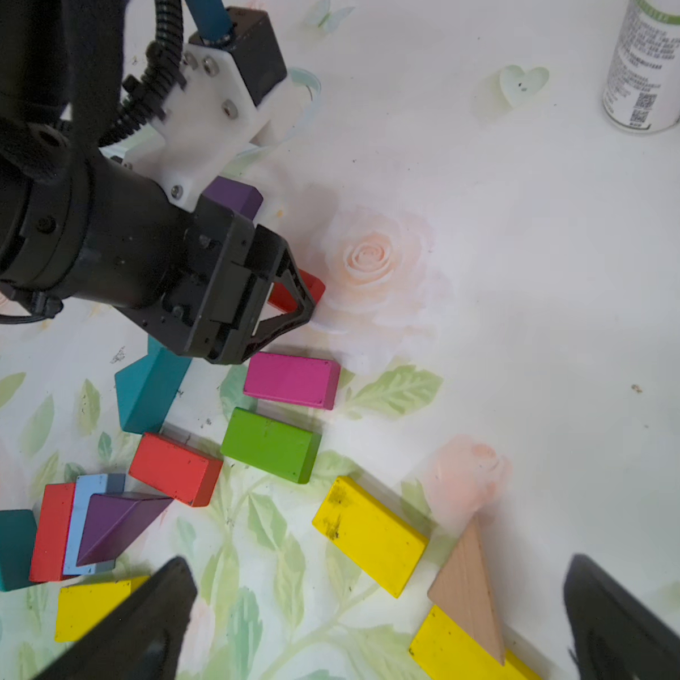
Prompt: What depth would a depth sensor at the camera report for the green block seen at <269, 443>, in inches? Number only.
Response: 9.3

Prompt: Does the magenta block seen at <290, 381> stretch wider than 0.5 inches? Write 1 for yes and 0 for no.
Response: 1

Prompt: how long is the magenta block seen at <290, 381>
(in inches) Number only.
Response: 2.5

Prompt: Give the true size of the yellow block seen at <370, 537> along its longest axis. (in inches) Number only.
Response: 2.3

